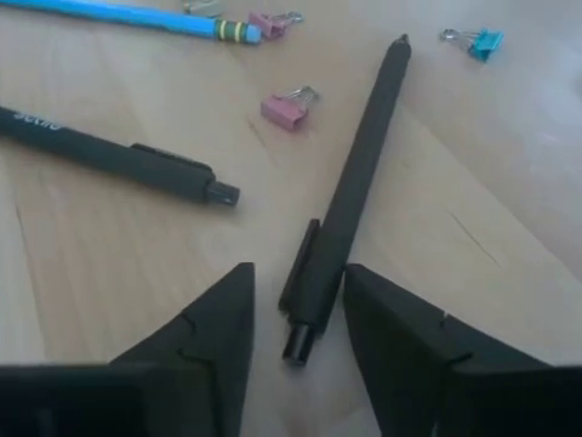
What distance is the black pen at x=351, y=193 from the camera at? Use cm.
10.1 centimetres
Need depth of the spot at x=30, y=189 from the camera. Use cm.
8.7 centimetres
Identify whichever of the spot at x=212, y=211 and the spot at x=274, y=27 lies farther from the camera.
the spot at x=274, y=27
